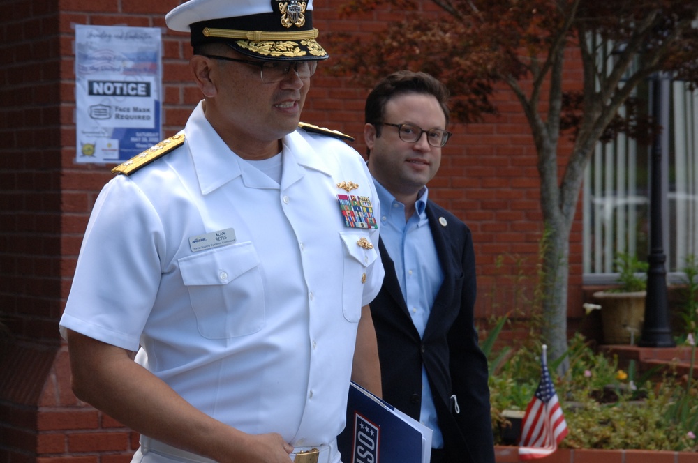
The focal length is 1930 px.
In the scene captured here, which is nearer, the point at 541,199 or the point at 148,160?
the point at 148,160

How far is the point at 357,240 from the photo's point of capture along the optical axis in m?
4.58

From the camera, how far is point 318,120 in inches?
606

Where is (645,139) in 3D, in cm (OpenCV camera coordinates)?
(212, -66, 1376)

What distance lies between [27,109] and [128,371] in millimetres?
4598

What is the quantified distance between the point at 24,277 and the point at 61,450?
928mm

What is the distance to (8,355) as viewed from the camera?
852 cm

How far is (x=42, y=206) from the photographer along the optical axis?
8.11 metres

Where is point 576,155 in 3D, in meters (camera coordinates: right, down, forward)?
(1.50, -0.50, 12.65)

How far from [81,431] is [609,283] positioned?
1012 cm

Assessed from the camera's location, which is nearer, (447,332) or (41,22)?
(447,332)

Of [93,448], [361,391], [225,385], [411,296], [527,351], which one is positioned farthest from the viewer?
[527,351]

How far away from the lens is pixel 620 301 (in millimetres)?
16281

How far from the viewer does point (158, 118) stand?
8.10 metres

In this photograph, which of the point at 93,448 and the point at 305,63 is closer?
the point at 305,63

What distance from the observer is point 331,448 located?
175 inches

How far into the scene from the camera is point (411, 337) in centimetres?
606

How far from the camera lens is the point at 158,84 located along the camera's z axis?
26.6 ft

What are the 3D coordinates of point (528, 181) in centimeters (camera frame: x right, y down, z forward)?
(151, -42, 1622)

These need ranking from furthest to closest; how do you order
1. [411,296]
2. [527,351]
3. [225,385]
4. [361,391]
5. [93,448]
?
1. [527,351]
2. [93,448]
3. [411,296]
4. [361,391]
5. [225,385]

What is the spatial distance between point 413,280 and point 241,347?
2.31m

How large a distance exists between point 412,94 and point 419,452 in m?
2.37

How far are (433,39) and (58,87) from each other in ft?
12.6
